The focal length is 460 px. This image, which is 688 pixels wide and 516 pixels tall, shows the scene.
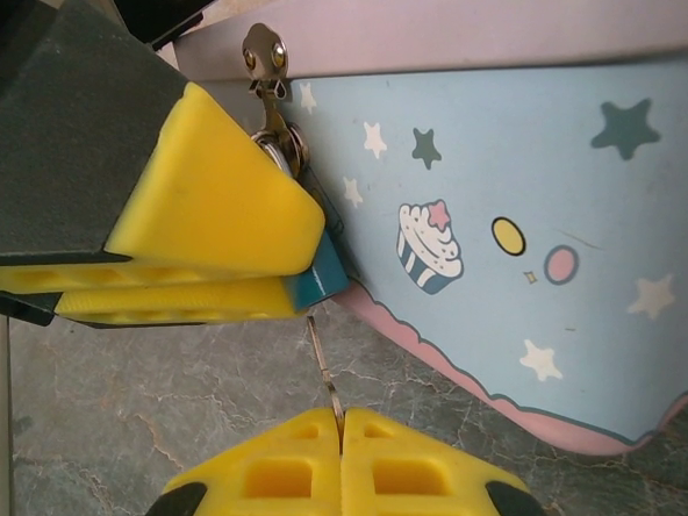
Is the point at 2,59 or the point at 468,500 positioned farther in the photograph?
the point at 2,59

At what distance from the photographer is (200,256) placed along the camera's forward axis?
0.267 feet

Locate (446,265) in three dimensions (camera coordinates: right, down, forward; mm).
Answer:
(18, 1, 79)

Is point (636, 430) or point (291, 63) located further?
point (291, 63)

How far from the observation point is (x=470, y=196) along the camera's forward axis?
70 mm

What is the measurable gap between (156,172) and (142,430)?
0.778ft

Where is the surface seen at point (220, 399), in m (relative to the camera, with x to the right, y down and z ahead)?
(-0.066, 0.075, 0.241)

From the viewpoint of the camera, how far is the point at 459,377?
3.32 inches

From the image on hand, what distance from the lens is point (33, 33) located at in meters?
0.090

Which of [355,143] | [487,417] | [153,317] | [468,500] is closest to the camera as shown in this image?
[468,500]

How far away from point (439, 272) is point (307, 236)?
29 millimetres

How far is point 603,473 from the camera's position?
128 mm

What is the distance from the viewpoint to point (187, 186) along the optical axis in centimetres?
8.0

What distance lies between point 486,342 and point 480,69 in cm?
4.3

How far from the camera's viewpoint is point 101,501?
0.821 ft

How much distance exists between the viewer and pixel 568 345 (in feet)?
0.212

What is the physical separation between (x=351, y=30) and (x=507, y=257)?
0.149 ft

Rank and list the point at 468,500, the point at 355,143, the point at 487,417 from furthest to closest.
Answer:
the point at 487,417 → the point at 355,143 → the point at 468,500

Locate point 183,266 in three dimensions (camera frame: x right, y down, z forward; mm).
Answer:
(-29, 2, 82)

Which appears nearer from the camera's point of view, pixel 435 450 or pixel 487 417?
pixel 435 450

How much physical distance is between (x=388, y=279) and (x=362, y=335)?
0.391ft

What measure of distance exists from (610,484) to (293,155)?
0.408 feet

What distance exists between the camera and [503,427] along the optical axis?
0.495 ft
